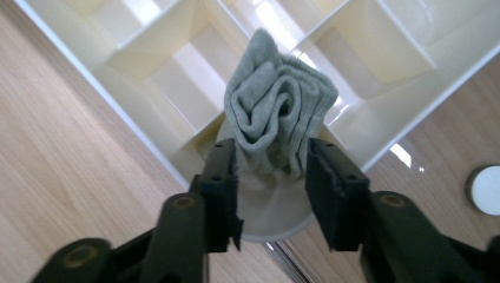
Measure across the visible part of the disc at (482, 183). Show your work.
Actual size ≈ 3.2 cm
Endpoints: (482, 166), (482, 211)
Size in the image = 211 − 166 = 45 px
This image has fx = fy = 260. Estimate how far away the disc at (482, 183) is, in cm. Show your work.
Depth = focal length × actual size / size in the image = 260 × 3.2 / 45 = 18.5 cm
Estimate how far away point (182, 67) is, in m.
0.175
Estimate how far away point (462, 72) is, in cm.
10.9
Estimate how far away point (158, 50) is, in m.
0.156
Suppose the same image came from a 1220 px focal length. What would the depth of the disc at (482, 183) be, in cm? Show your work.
Depth = focal length × actual size / size in the image = 1220 × 3.2 / 45 = 86.8 cm
